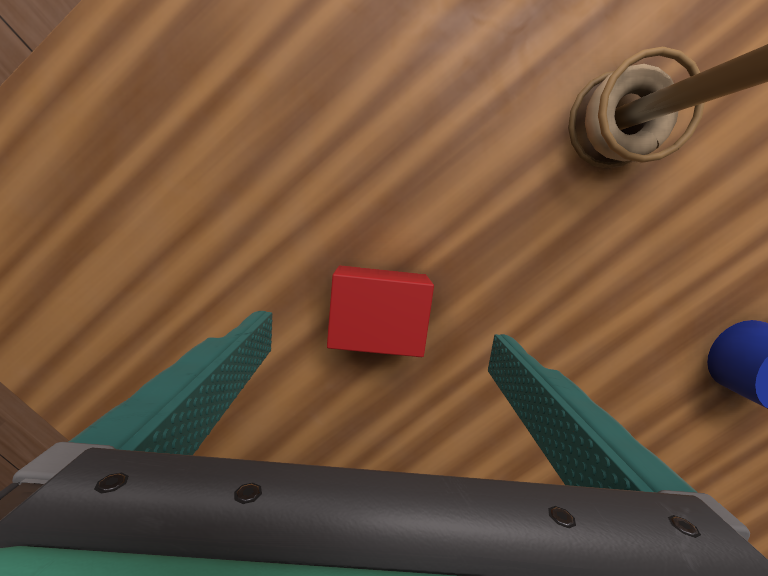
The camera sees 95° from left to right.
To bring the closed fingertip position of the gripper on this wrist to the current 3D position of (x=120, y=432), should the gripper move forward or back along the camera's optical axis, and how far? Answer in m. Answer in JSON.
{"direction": "back", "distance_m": 0.116}

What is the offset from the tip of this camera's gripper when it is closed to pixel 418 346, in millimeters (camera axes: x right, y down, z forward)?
(32, 22, 114)

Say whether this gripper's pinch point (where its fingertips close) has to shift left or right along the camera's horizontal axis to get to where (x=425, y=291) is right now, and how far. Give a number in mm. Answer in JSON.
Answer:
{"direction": "right", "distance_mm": 37}

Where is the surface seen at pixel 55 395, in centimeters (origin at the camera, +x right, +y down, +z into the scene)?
(-35.4, 11.6, 37.7)

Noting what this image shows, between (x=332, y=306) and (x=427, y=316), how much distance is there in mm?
85

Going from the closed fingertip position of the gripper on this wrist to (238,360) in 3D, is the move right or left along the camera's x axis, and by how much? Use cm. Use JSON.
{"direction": "left", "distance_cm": 6.2}

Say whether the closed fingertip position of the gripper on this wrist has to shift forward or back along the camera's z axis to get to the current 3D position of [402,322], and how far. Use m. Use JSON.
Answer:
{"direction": "forward", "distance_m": 0.109}

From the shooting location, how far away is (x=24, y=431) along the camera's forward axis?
3.940ft

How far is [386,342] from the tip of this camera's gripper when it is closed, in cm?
11.4

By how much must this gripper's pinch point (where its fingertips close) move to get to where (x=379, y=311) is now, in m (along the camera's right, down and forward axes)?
(-0.003, -0.011, 0.106)

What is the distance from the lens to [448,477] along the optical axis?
0.073m

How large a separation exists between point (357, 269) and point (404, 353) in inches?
3.59

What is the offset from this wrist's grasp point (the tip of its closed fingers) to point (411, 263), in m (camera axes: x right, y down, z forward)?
(0.028, -0.057, 0.148)

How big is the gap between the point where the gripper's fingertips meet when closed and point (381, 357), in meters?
0.174

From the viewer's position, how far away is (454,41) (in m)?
0.311

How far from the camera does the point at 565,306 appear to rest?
0.367 m

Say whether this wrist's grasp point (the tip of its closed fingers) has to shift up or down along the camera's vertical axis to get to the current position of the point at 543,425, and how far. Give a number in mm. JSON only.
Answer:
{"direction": "down", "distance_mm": 24}

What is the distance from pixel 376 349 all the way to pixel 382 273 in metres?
0.071

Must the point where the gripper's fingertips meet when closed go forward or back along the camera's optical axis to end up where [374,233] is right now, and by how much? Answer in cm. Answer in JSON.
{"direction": "forward", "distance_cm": 14.0}

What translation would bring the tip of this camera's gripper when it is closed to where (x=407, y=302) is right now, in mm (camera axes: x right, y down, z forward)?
(22, -19, 105)
